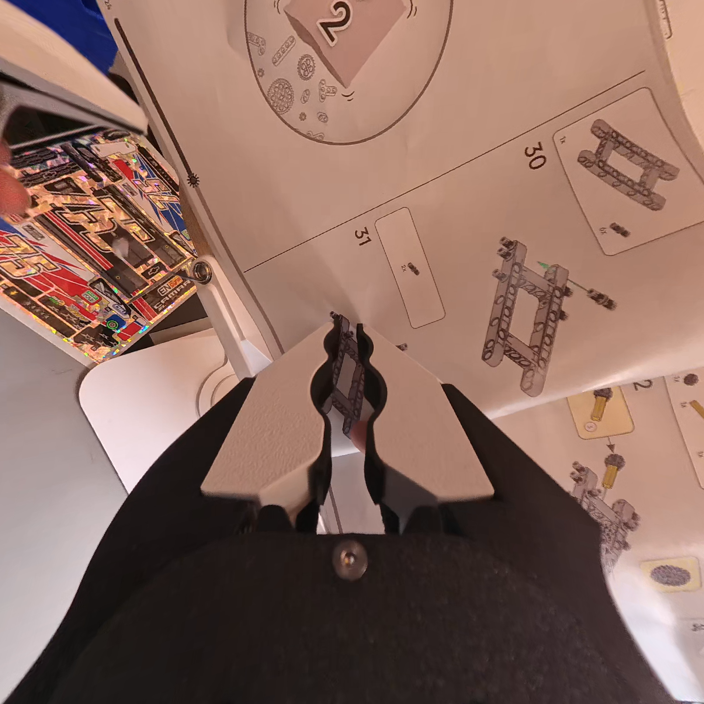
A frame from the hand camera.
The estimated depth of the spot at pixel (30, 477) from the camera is 20.6 centimetres.
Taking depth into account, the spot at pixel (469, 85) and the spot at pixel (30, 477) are 34.3 centimetres apart.
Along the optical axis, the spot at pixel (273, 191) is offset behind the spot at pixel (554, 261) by 2.4 centimetres.
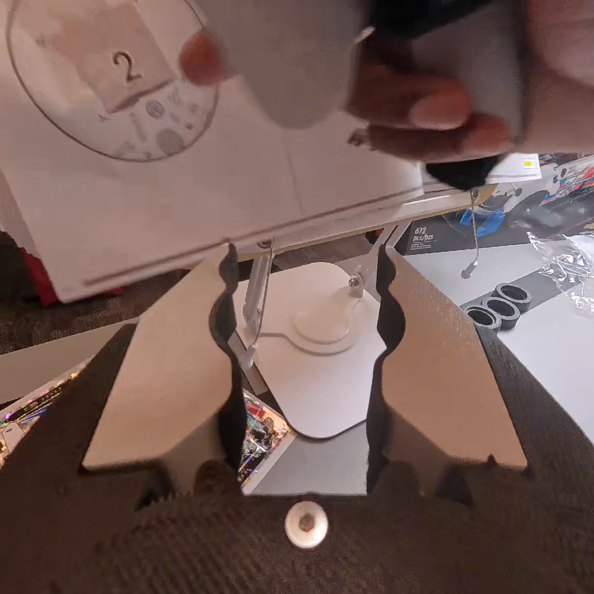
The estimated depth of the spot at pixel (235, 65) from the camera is 7.2 centimetres.
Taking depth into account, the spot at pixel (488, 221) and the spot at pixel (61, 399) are 56.6 centimetres apart.
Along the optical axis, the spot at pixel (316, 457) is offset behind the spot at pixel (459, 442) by 21.6 centimetres.
